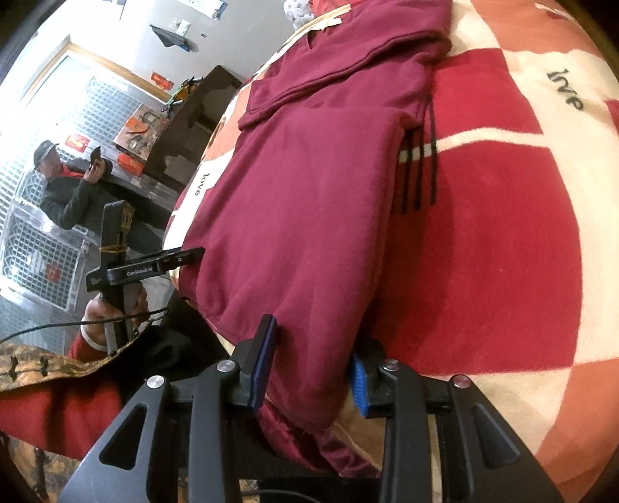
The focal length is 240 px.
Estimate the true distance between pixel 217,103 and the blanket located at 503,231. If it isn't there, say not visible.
Approximately 97.5 inches

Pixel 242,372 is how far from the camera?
Approximately 3.1 inches

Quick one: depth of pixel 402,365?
Approximately 3.2 inches

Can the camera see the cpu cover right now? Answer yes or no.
No

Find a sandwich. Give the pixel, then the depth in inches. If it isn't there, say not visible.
not visible

